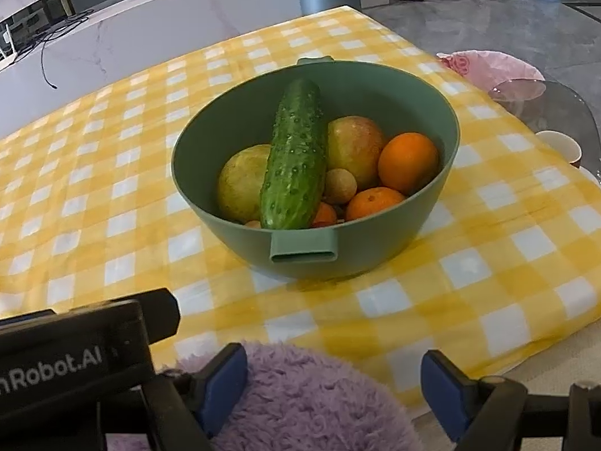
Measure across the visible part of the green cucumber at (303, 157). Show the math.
Actual size ≈ 3.4 cm
Edges: (270, 151), (325, 161)
Apparent size = √((325 − 270)² + (161 − 151)²) = 56 px
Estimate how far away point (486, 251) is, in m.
0.283
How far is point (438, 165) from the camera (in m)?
0.279
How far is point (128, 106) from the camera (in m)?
0.495
